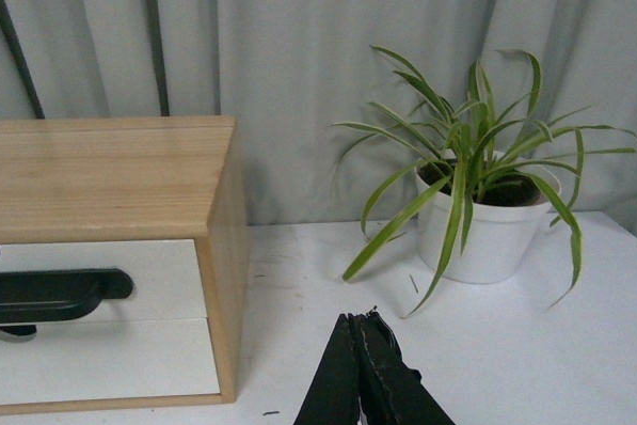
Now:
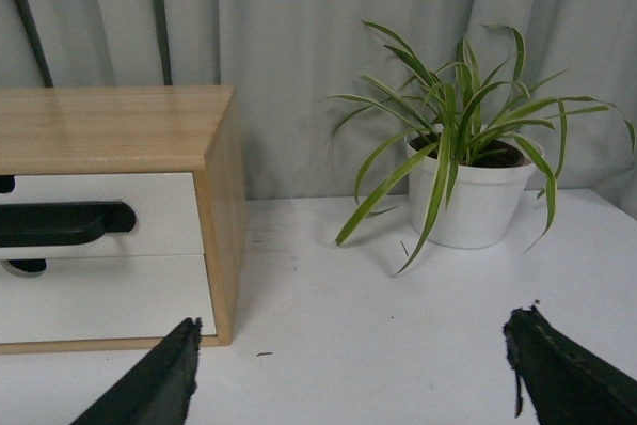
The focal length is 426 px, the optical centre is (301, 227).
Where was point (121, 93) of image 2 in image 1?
[115, 126]
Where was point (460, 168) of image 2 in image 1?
[475, 206]
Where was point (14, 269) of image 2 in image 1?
[2, 334]
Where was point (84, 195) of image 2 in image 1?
[77, 263]
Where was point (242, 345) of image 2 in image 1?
[248, 402]
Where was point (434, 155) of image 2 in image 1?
[447, 190]
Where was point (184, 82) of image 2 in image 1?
[182, 111]
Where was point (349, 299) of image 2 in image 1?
hidden
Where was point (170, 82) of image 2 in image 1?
[167, 110]
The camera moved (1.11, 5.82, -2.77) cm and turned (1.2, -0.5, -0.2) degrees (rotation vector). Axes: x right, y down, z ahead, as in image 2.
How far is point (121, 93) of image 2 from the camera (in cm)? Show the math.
In image 1: (115, 126)
Lens distortion: small
Corrected for the turn = (115, 126) rotated by (-1.2, 0.5, 0.2) degrees = (121, 135)
Parallax in y = 135 - 93 = 42 px
Pixels from centre = 135 - 227 = -92 px
Depth = (focal length * move down - pixels from centre * move ahead) / parallax = (426 * 5.82 - (-92) * (-2.77)) / 42 = (2479.32 - 254.84) / 42 = 2224.48 / 42 = 53.0 cm
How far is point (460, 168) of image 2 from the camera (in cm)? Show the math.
In image 1: (475, 206)
Lens distortion: small
Corrected for the turn = (475, 206) rotated by (-1.2, 0.5, 0.2) degrees = (479, 215)
Parallax in y = 215 - 168 = 47 px
Pixels from centre = 215 - 227 = -12 px
Depth = (focal length * move down - pixels from centre * move ahead) / parallax = (426 * 5.82 - (-12) * (-2.77)) / 47 = (2479.32 - 33.24) / 47 = 2446.08 / 47 = 52.0 cm
